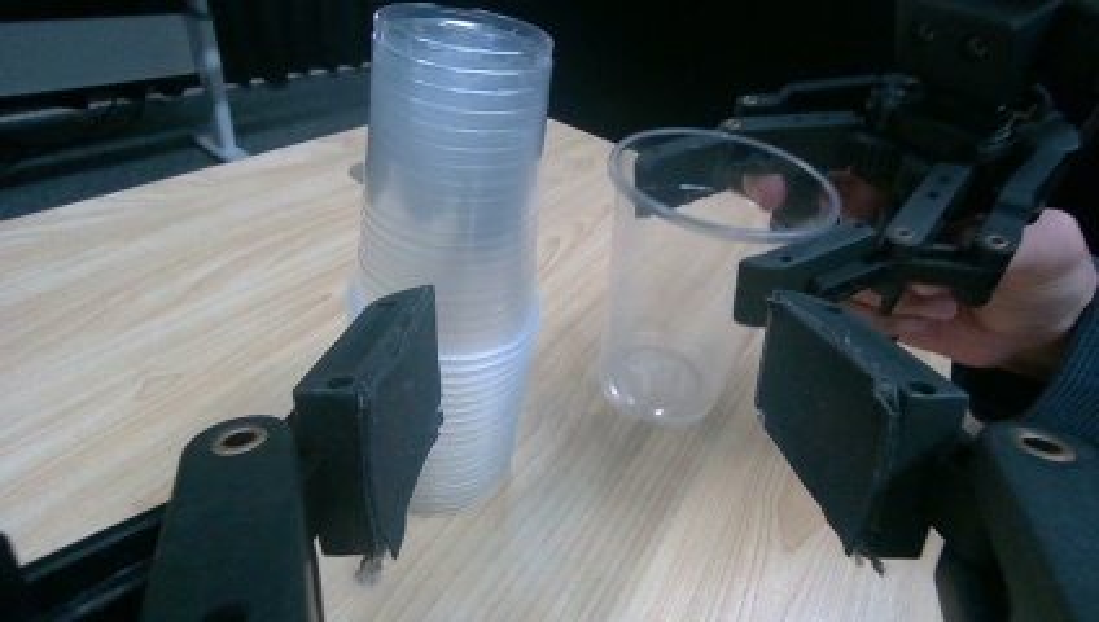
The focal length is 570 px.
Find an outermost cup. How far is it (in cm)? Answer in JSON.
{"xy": [719, 198], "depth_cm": 20.6}
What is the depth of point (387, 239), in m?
0.173
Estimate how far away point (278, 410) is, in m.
0.269
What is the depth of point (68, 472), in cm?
22.8
